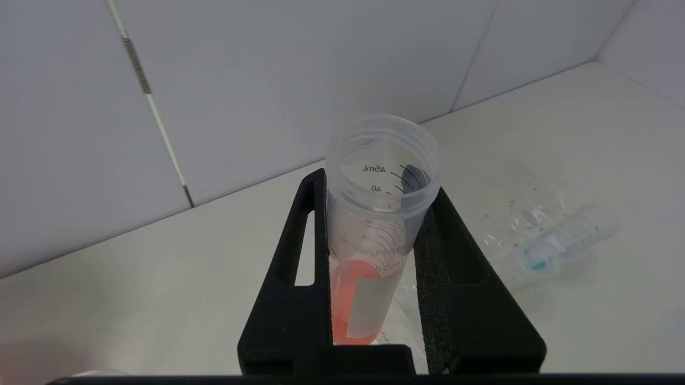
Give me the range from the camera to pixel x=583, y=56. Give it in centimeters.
65.7 centimeters
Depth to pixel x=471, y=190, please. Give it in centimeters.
44.7 centimeters
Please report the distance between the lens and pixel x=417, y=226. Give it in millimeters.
104 millimeters
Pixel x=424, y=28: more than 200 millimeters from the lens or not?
yes
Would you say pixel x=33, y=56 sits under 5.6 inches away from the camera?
no
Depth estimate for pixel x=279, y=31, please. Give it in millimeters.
293 millimeters
